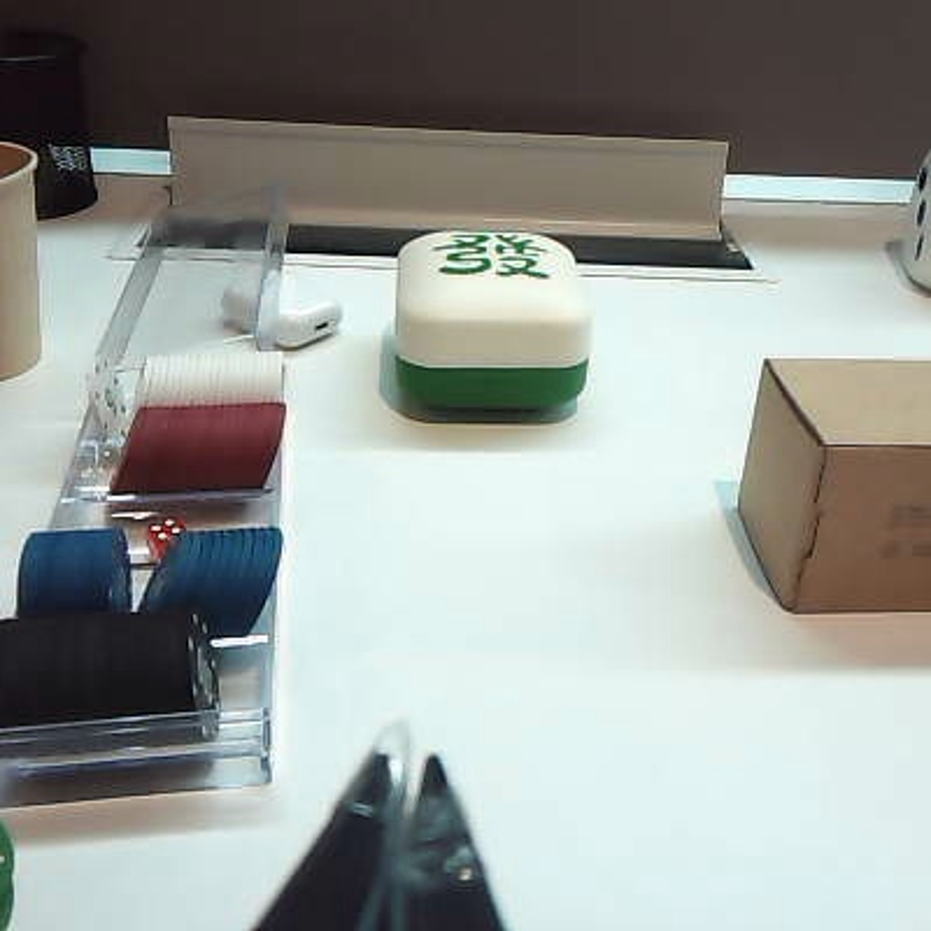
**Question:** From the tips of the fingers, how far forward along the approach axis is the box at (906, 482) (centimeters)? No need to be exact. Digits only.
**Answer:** 22

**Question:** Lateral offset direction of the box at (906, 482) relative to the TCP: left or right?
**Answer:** right

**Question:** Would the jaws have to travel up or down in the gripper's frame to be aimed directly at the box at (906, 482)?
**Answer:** down

